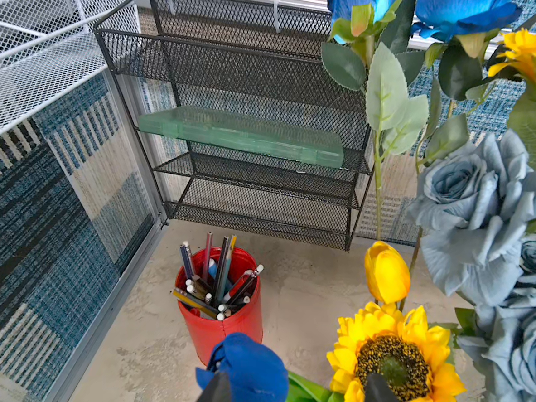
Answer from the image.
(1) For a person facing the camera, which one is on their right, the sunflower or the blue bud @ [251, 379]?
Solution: The blue bud.
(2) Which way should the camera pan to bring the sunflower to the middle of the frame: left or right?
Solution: Right.
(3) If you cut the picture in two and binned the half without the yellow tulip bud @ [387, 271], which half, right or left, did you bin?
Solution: Left.
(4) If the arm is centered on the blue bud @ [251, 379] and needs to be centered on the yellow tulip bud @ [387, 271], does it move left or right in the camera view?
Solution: Right.
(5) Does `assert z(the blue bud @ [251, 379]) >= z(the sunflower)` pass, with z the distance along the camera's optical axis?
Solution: No.
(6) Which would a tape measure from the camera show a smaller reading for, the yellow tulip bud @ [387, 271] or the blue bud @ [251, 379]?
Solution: The blue bud.
